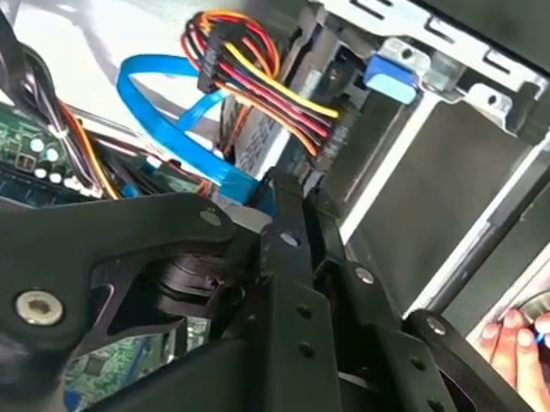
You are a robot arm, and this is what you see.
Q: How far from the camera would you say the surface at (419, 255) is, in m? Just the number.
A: 0.251
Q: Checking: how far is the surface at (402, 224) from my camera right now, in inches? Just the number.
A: 11.1
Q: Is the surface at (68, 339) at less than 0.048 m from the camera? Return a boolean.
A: false
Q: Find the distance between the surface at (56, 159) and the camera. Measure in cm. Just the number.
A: 31.8
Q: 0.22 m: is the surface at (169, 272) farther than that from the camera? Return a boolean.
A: false
